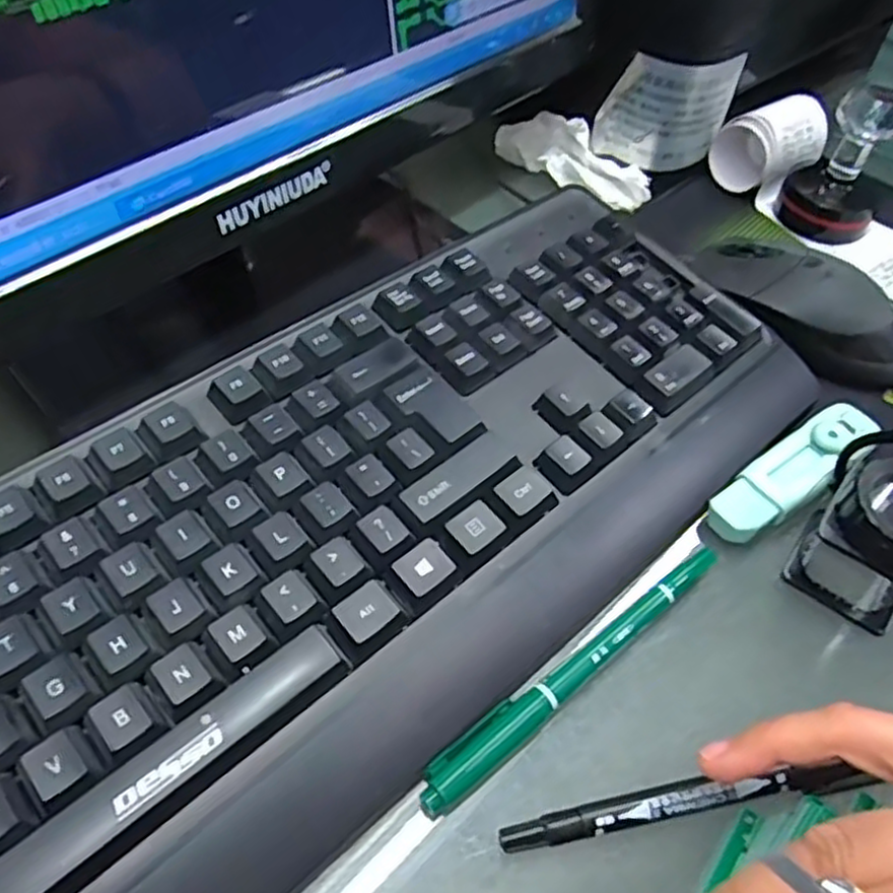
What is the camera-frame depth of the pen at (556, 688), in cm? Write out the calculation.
Edges: (420, 804), (715, 554)
Real span across the line of sight: about 13.4 cm
Apparent span = sqrt((715 - 420)^2 + (804 - 554)^2) = 387 px
Focal length: about 730 px
Depth = focal length * real span / apparent span = 730 * 13.4 / 387 = 25.3 cm
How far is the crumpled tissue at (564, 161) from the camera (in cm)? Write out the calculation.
Edges: (502, 125), (651, 196)
Real span across the line of sight: about 9.8 cm
Apparent span = sqrt((651 - 502)^2 + (196 - 125)^2) = 165 px
Depth = focal length * real span / apparent span = 730 * 9.8 / 165 = 43.4 cm
